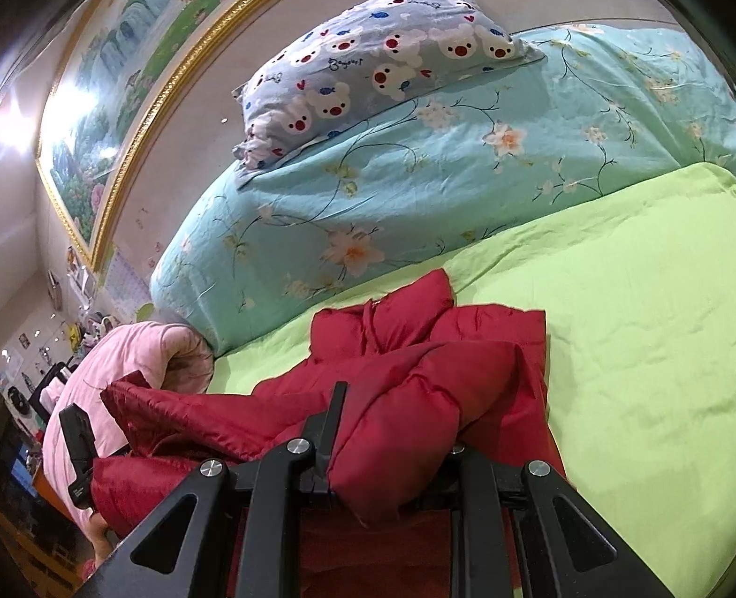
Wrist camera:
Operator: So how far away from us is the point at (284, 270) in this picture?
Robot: ~22.2 inches.
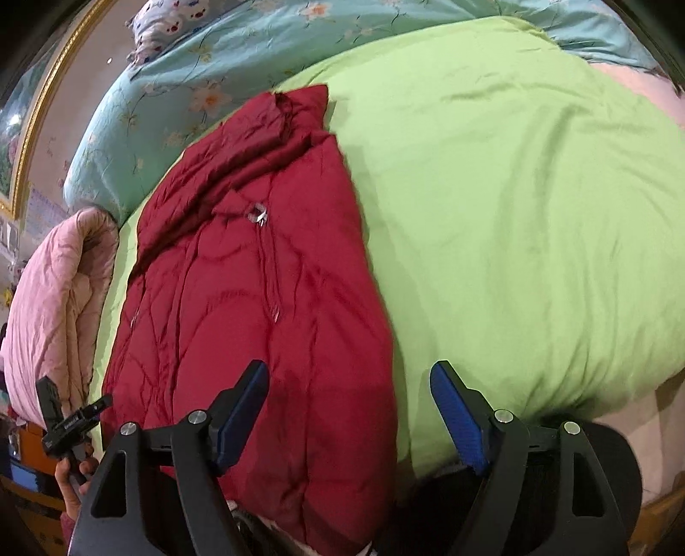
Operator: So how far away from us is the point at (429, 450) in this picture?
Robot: ~4.3 inches.
